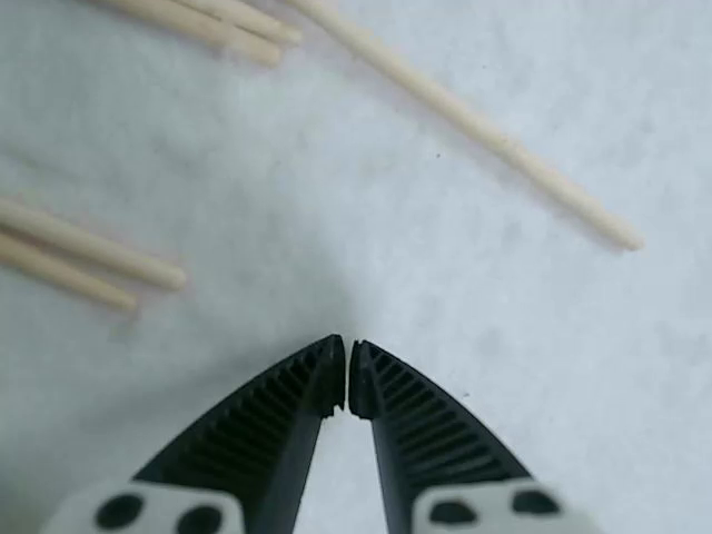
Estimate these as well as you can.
<question>The surface at 460,256 is how far from the camera in cm? No need to be exact. Reply in plain English.</question>
<answer>The z-distance from the camera to the surface at 460,256 is 15 cm.</answer>
<question>How far is the surface at 206,144 from where the picture was taken in cm? No need to be exact. Reply in plain English.</question>
<answer>The z-distance from the camera to the surface at 206,144 is 13 cm.</answer>
<question>Depth to the surface at 562,105, please. Give it in cm. No need to be exact. Reply in plain English.</question>
<answer>From the viewpoint of this photo, the surface at 562,105 is 16 cm away.</answer>
<question>Nearer to camera: the surface at 32,172, or the loose chopsticks at 467,117? Reply in plain English.</question>
<answer>Of the surface at 32,172 and the loose chopsticks at 467,117, the lower depth value goes to the surface at 32,172.</answer>
<question>Estimate how far from the lens the surface at 387,391 is. Give it in cm. No need to be exact. Reply in plain English.</question>
<answer>The distance from the camera to the surface at 387,391 is 11 cm.</answer>
<question>Using depth, how far is the surface at 387,391 from the loose chopsticks at 467,117 in cm? No need to be exact. Reply in plain English.</question>
<answer>A straight line from the surface at 387,391 to the loose chopsticks at 467,117 would be 9 cm long.</answer>
<question>Judging from the image, how far is the surface at 562,105 from the surface at 206,144 in cm? No need to be exact. Reply in plain English.</question>
<answer>Taking depth into account, the surface at 562,105 and the surface at 206,144 are 11 cm apart.</answer>
